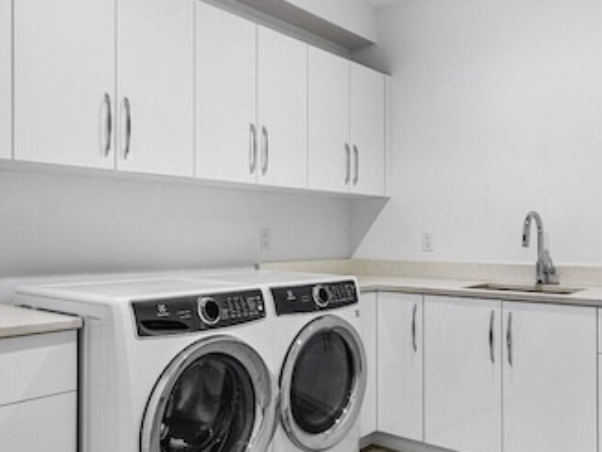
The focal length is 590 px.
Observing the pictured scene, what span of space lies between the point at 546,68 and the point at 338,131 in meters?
1.12

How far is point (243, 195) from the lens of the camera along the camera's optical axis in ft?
10.4

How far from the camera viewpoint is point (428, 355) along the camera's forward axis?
9.30 ft

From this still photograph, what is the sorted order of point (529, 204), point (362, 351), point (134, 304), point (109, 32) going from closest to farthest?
point (134, 304)
point (109, 32)
point (362, 351)
point (529, 204)

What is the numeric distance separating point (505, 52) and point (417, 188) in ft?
2.92

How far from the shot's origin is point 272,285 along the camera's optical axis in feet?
7.29

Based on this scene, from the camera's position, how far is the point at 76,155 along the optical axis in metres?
2.11

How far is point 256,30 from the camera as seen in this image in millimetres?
2812

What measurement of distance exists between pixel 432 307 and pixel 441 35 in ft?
5.37

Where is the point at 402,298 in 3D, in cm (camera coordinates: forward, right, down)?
(294, 51, 36)

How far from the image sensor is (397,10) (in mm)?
3664

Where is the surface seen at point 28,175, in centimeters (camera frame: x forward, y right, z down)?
(230, -106, -20)

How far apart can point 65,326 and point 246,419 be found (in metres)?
0.72

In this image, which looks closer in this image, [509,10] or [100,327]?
[100,327]

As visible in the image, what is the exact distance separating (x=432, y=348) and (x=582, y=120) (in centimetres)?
135

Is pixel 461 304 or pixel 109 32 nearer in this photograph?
pixel 109 32

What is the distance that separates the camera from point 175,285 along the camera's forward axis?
2.21m

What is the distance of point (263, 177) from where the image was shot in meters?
2.85

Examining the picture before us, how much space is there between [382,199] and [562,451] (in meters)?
1.78

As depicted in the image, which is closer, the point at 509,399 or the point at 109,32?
the point at 109,32

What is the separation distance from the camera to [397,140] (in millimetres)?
3670

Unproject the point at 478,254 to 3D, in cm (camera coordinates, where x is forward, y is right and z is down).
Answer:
(328, 99, 16)

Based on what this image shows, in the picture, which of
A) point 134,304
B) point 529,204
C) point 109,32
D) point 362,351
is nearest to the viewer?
point 134,304
